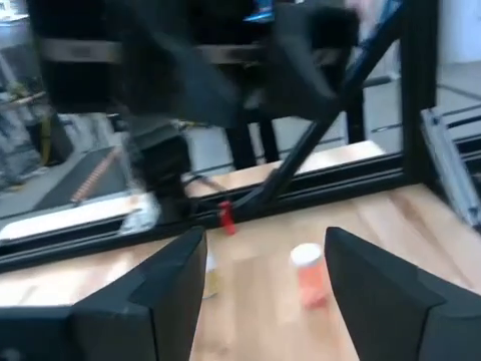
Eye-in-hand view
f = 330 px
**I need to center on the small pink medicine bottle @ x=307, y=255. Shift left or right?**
Right.

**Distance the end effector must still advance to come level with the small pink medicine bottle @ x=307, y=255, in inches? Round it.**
6 inches.

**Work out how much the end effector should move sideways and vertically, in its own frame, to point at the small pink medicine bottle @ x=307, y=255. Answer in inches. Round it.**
Right by 2 inches, then down by 4 inches.

